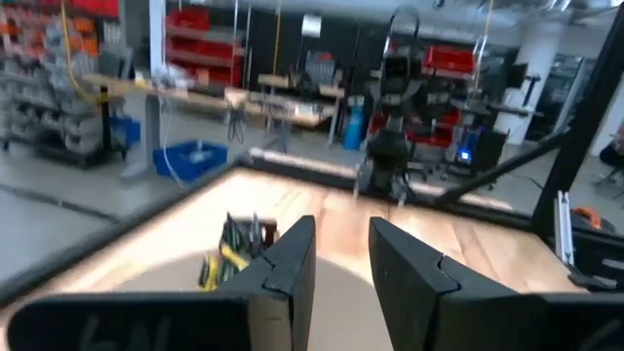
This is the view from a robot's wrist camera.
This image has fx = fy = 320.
> How far is the surface at x=281, y=104 away from the tray @ x=234, y=251?
2.05 m
> Say the depth of the tray @ x=234, y=251.
0.37 m
> What is the distance between the camera and the surface at x=526, y=97?
3.61 m
> hey which is further back, the surface at x=296, y=66 or the surface at x=57, y=208
the surface at x=296, y=66
> How far is the surface at x=526, y=97 to the surface at x=266, y=198?
4.02 m
> Check whether the surface at x=147, y=53 lies at a greater depth than the surface at x=266, y=198.
yes
> What's the camera depth reading for the surface at x=175, y=109?
4.14 m
> what's the real distance the surface at x=175, y=109 to the surface at x=147, y=53
1.23 m
